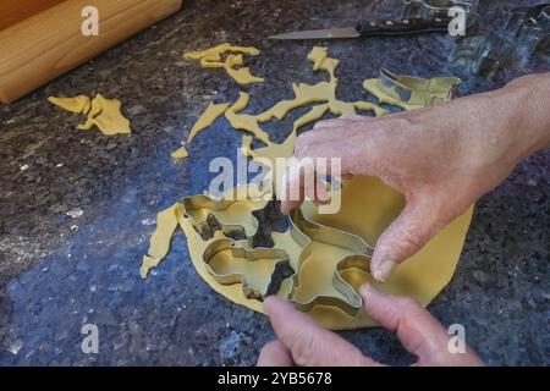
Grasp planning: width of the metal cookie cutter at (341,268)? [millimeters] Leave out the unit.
68

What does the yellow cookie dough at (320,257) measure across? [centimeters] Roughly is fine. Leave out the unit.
24

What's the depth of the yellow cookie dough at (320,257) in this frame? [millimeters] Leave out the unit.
613

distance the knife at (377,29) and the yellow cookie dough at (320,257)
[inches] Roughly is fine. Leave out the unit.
12

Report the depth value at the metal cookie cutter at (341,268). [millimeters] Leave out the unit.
605

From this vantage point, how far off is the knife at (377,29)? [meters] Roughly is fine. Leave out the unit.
0.79

